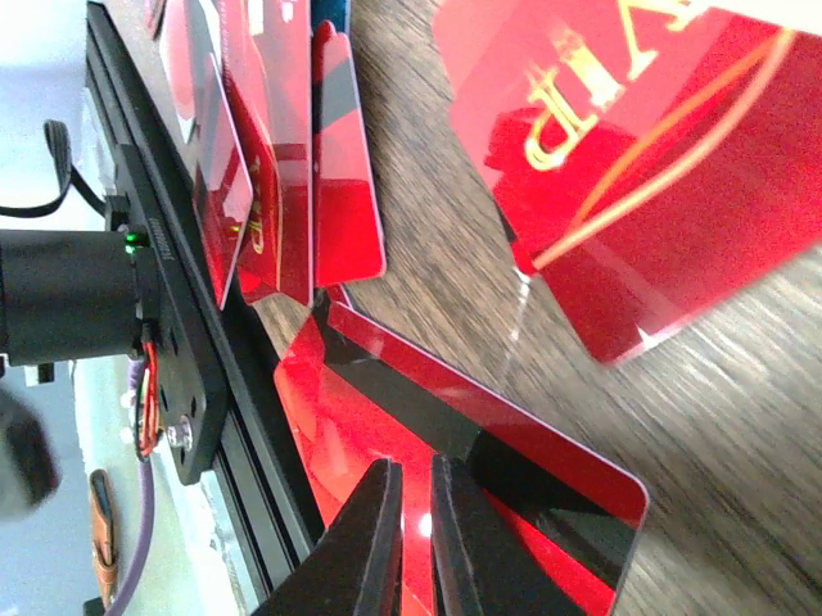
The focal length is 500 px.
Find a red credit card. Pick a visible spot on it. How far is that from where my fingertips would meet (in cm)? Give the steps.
Where the fingertips would meet: pixel (416, 488), depth ≈ 9.5 cm
Red credit card: pixel (349, 244), depth ≈ 11.9 cm
Ahead = object depth - fingertip depth = 11.9 - 9.5 = 2.4 cm
Right of the fingertips ≈ -1.5 cm
Down from the fingertips ≈ -4.9 cm
Total distance = √(ahead² + right² + down²) = √(2.4² + (-1.5)² + (-4.9)²) = 5.7 cm
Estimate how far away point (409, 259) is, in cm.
10.5
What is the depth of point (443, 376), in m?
0.099
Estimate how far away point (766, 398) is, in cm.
5.7
